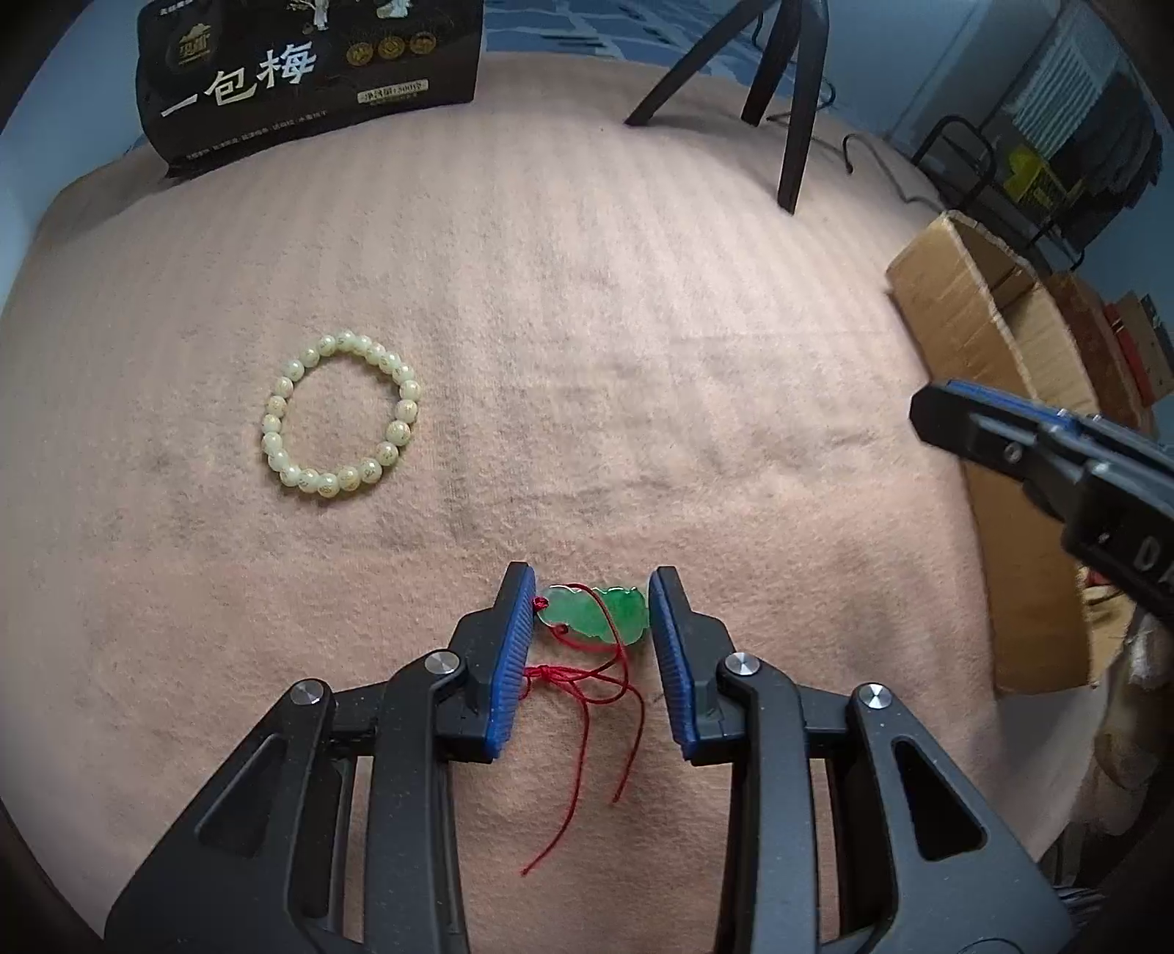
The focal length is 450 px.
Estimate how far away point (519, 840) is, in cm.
9.6
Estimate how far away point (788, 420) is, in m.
0.16
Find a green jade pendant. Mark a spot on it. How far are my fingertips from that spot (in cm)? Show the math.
Where the fingertips would meet: pixel (587, 580), depth ≈ 13.1 cm
Green jade pendant: pixel (597, 613), depth ≈ 12.2 cm
Ahead = object depth - fingertip depth = 12.2 - 13.1 = -0.9 cm
Right of the fingertips ≈ 0.3 cm
Down from the fingertips ≈ 0.7 cm
Straight-line distance = √(ahead² + right² + down²) = √((-0.9)² + 0.3² + 0.7²) = 1.2 cm
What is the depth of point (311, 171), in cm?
17.8
